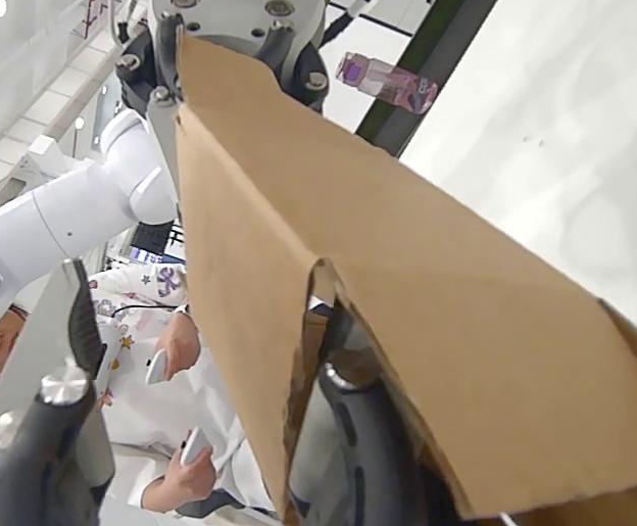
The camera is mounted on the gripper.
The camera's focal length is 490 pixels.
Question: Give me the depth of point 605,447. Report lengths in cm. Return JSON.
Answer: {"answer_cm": 8.2}

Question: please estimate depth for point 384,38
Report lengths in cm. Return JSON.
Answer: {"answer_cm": 138.8}

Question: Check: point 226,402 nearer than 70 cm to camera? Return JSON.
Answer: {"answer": false}

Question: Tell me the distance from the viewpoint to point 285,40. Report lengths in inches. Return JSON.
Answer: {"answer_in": 6.9}

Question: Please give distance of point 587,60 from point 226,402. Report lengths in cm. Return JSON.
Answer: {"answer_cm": 82.3}

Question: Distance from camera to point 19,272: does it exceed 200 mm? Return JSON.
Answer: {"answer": true}

